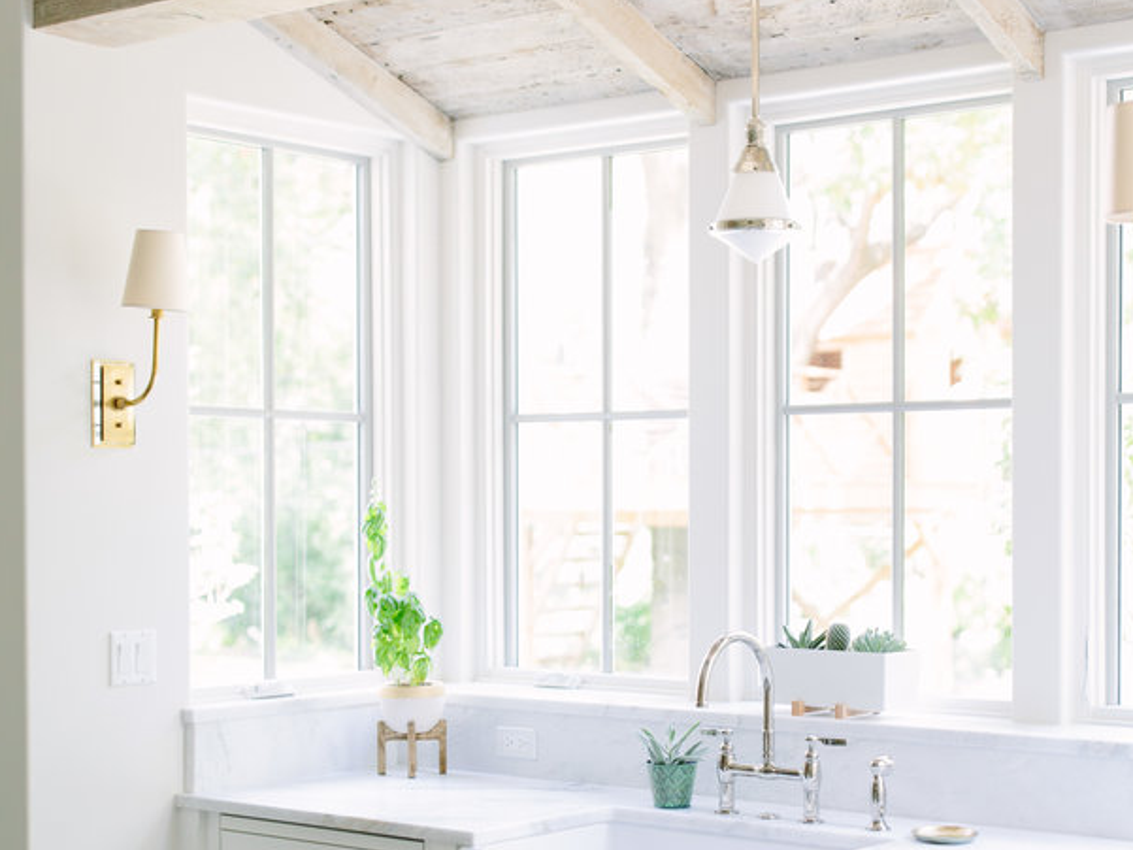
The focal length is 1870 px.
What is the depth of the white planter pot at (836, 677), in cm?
351.8
